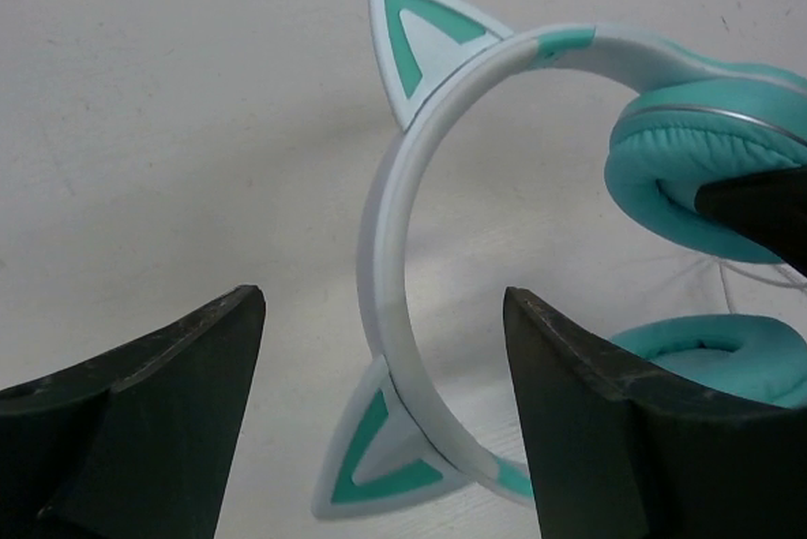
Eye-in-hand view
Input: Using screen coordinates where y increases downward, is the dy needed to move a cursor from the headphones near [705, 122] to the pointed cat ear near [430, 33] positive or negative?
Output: Negative
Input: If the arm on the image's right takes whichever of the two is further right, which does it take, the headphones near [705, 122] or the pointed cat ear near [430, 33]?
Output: The headphones
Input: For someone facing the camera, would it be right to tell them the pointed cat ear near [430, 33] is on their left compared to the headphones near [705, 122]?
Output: No
